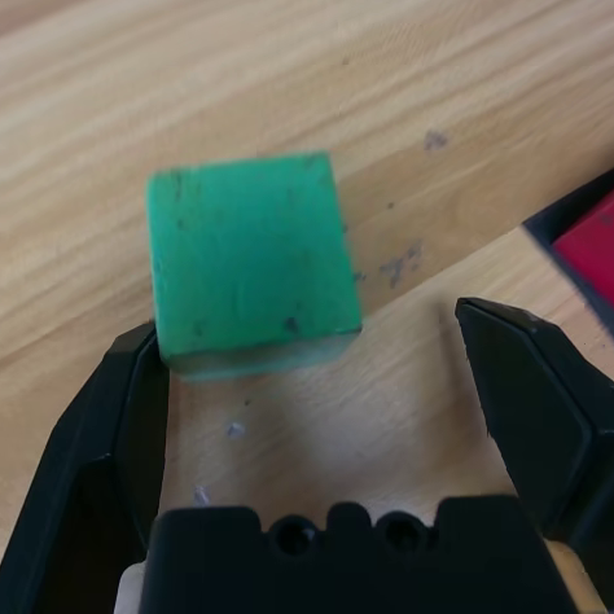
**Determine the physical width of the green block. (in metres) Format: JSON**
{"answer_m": 0.042}

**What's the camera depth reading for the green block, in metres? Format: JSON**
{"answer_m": 0.111}

